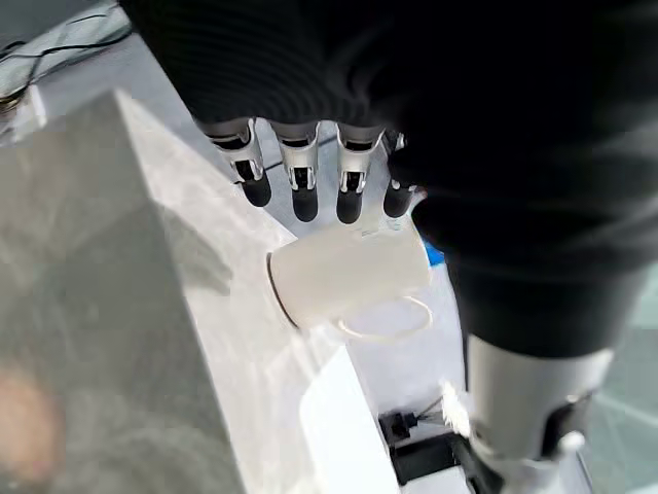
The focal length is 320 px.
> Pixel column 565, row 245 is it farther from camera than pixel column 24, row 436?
no
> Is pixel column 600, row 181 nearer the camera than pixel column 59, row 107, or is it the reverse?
Pixel column 600, row 181, I think.
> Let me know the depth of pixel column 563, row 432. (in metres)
Approximately 0.101 m.
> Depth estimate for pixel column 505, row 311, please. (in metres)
Estimated at 0.079 m.
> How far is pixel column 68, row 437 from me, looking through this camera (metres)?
I'd estimate 0.164 m.
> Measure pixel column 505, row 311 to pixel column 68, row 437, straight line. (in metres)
It comes to 0.212 m.
